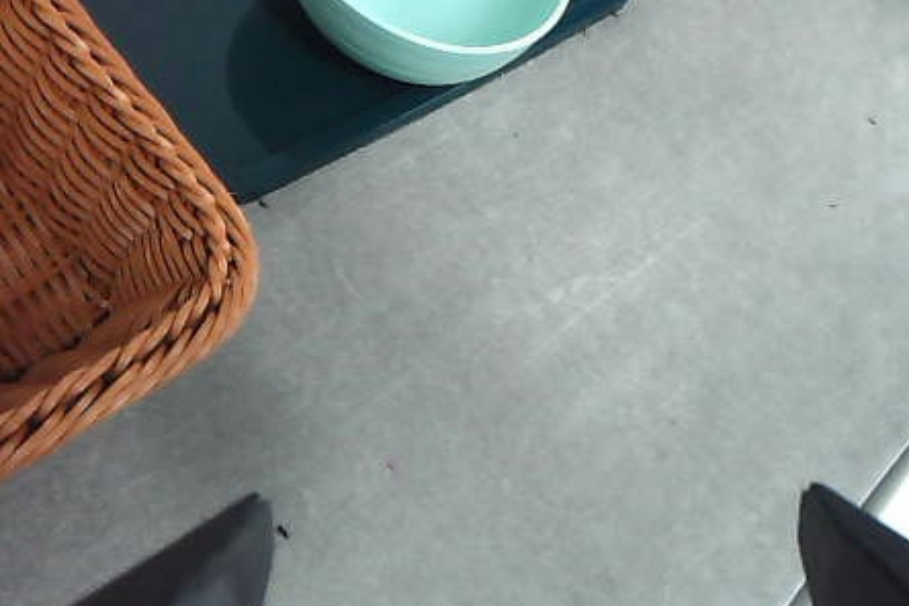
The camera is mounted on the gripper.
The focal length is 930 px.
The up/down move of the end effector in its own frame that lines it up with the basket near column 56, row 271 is 0.03m down.
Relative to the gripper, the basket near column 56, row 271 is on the left.
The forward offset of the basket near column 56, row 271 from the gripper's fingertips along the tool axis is 0.18m.
